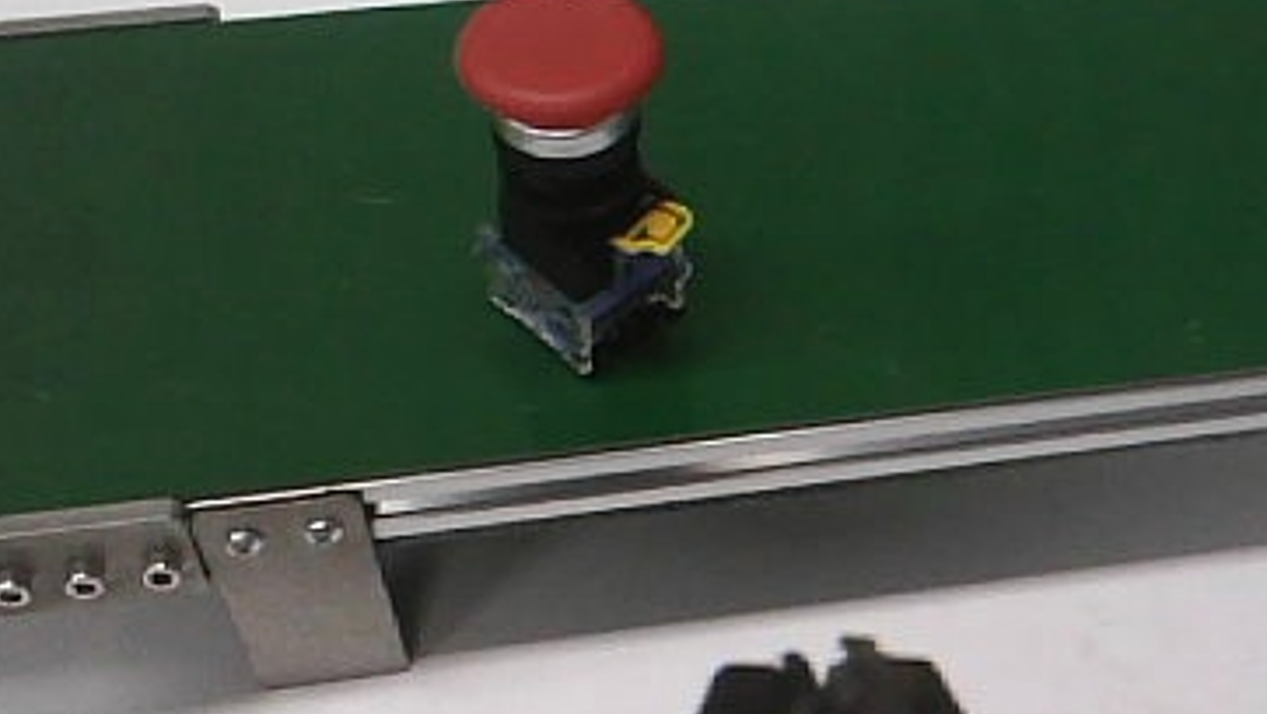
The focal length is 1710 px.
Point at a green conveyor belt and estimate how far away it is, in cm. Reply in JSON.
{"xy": [169, 264], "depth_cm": 38.3}
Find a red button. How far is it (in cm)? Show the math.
Pixel: (558, 57)
Edge pixels: (456, 56), (663, 56)
Apparent span = 663 - 456 = 207 px
Real span ≈ 3.9 cm
Distance = focal length · real span / apparent span = 1710 · 3.9 / 207 = 32.2 cm
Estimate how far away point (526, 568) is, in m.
0.42
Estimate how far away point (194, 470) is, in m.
0.35
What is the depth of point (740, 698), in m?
0.11
